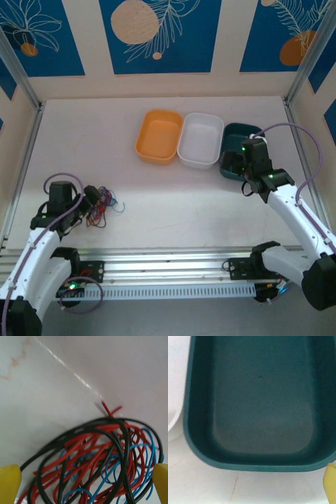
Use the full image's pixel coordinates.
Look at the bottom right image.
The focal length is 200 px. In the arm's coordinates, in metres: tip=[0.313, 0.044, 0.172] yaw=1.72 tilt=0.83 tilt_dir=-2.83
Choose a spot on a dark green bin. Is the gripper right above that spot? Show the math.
Dark green bin: pixel (269, 382)
Where the gripper would land: (243, 473)
Gap right in the picture ≈ 0.034 m
Gap up in the picture ≈ 0.117 m
Picture right, in the arm's axes = (cos(yaw), sin(yaw)) = (cos(1.72), sin(1.72)) = (-0.149, 0.989)
Picture up, in the arm's axes = (-sin(yaw), cos(yaw)) = (-0.989, -0.149)
Move = gap right × picture right + gap up × picture up = 0.034 × (-0.149, 0.989) + 0.117 × (-0.989, -0.149) = (-0.121, 0.016) m
Target = tip + move = (0.313, 0.044) + (-0.121, 0.016) = (0.192, 0.060) m
Length of the move = √((-0.121)² + 0.016²) = 0.122 m
Lined up (within 0.02 m)? 0.122 ≥ 0.02, so no
